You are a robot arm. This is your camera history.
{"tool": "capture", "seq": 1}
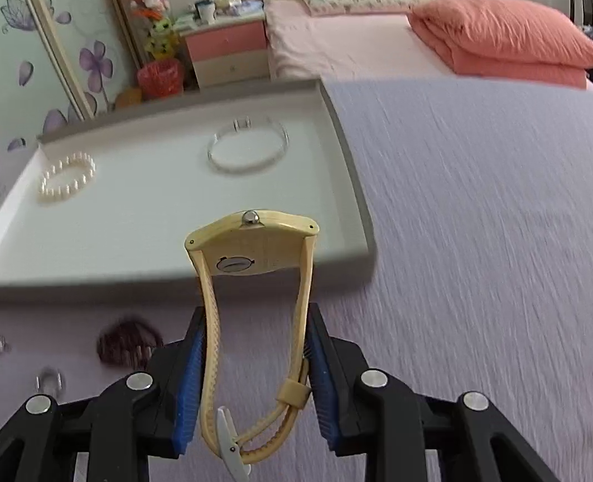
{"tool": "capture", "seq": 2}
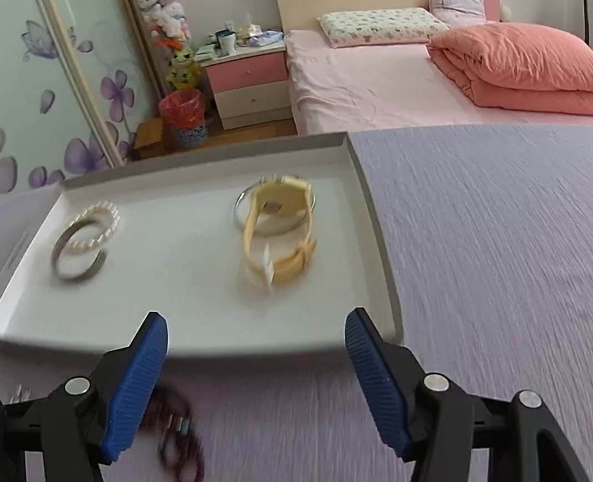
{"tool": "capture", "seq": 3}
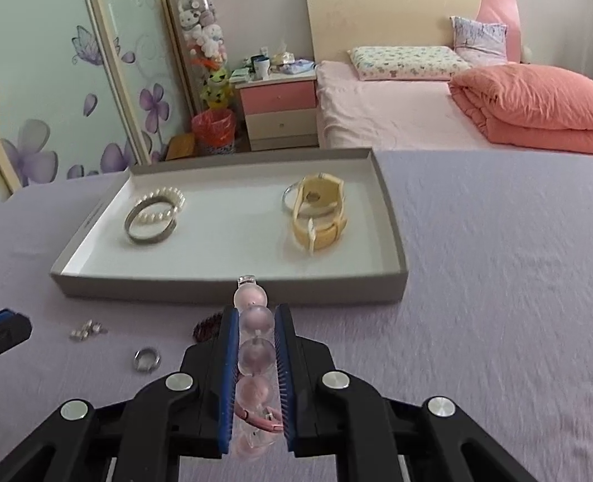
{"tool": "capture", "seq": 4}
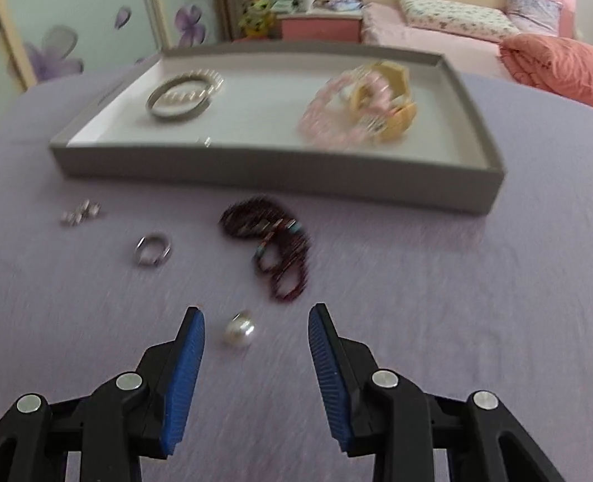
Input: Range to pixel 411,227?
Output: approximately 193 mm
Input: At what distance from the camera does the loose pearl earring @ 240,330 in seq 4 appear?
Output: approximately 146 mm
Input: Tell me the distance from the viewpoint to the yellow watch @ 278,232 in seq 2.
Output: approximately 270 mm
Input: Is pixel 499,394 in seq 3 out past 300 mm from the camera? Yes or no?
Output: no
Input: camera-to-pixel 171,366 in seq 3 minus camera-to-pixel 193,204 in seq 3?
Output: approximately -159 mm
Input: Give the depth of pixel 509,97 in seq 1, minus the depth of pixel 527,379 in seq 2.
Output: 163 mm
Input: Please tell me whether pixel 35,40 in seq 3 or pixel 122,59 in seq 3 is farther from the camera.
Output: pixel 122,59 in seq 3
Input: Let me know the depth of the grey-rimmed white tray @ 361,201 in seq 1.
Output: approximately 195 mm
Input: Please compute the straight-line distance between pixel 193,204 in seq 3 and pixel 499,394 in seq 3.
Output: approximately 368 mm
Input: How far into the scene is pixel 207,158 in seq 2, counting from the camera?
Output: approximately 323 mm
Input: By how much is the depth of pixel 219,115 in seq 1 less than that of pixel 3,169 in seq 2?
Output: 455 mm
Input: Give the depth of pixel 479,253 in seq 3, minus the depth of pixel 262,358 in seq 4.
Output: 150 mm
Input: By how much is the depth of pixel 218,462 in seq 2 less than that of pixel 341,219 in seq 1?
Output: 67 mm
